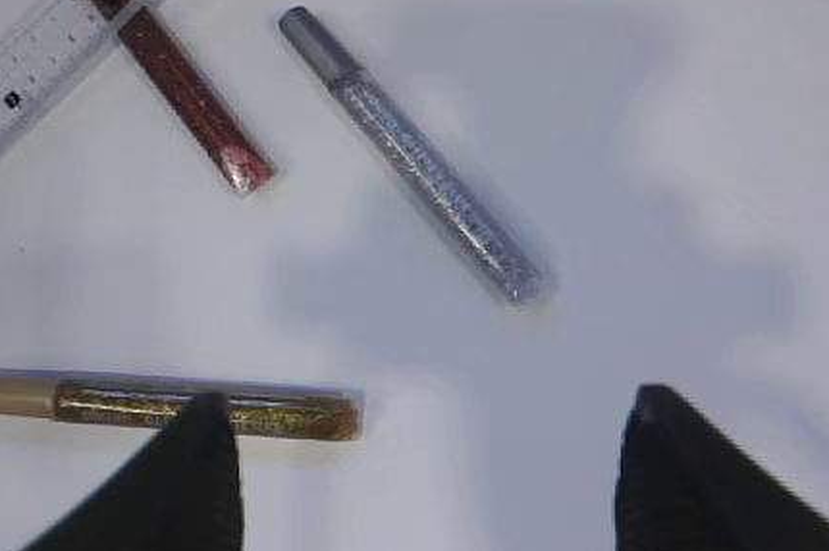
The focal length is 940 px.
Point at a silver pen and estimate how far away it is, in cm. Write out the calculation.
Location: (425, 172)
Edge pixels: (288, 14), (532, 299)
Span in pixels = sqrt((532 - 288)**2 + (299 - 14)**2) = 375 px
True span ~ 12.8 cm
Depth = focal length * true span / span in pixels = 940 * 12.8 / 375 = 32.1 cm
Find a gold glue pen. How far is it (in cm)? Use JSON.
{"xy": [288, 413], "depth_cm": 29.8}
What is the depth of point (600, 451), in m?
0.298
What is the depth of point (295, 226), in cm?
32.2
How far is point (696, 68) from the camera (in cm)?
31.9
